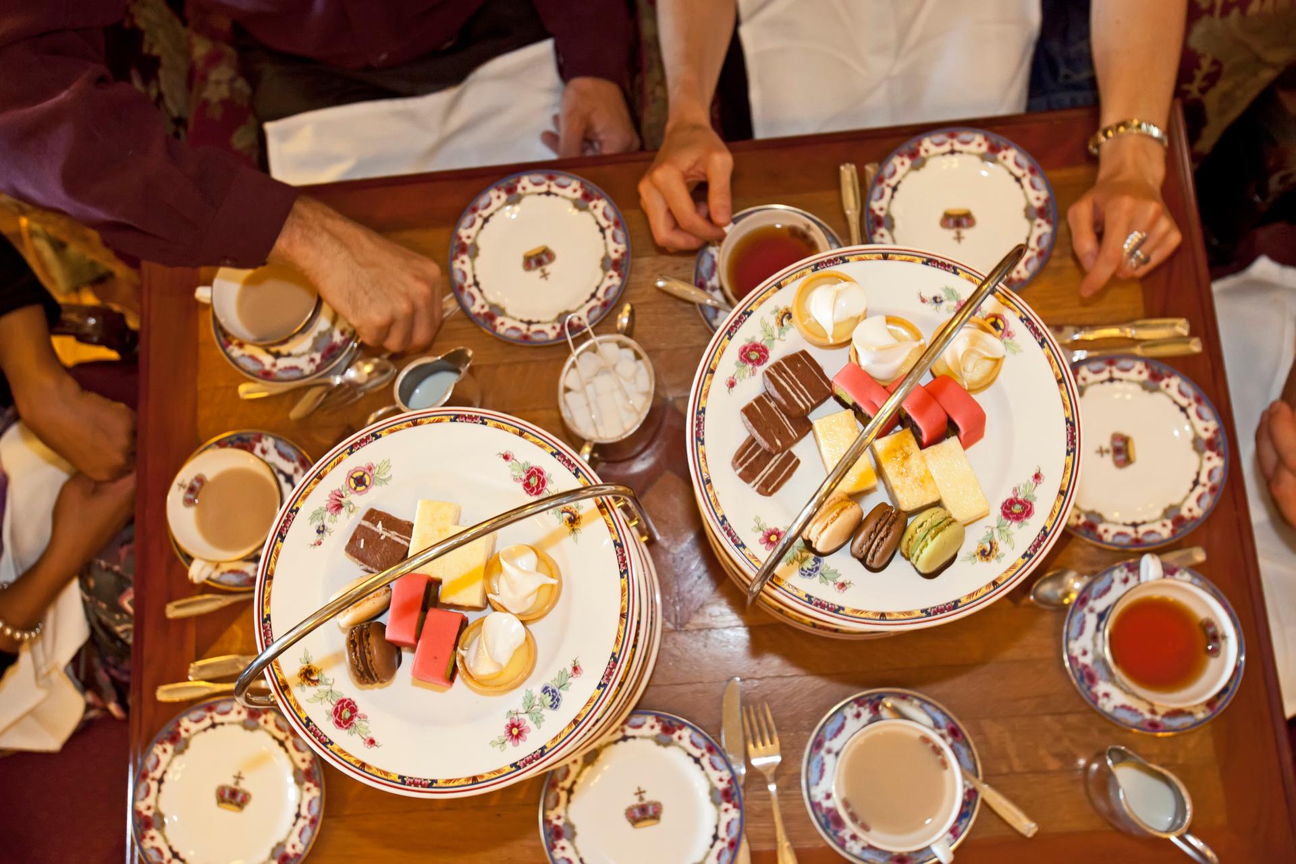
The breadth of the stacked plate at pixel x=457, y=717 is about 25.8 cm.
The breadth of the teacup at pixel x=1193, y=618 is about 9.5 cm.
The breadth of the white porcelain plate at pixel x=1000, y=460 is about 25.8 cm.
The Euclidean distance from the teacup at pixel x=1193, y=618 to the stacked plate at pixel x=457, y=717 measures 53.8 cm.
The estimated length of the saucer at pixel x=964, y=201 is 15.8 cm.
